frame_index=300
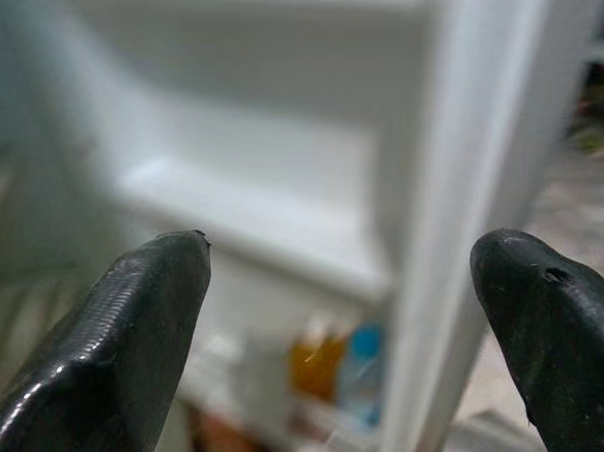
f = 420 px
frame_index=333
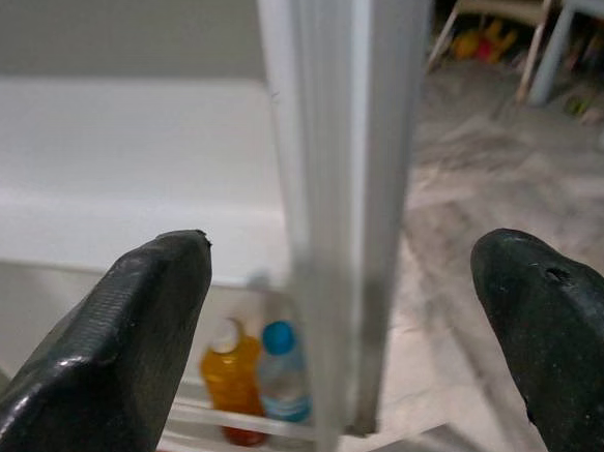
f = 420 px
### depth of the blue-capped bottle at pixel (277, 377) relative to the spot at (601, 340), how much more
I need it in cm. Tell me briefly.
Around 38.7 centimetres, I think.

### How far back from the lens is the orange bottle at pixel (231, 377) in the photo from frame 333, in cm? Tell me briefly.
Its depth is about 47.0 centimetres.

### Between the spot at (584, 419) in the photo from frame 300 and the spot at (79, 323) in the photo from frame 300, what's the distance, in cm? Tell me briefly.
About 7.9 centimetres apart.

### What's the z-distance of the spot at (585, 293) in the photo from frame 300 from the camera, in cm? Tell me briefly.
Around 6.6 centimetres.

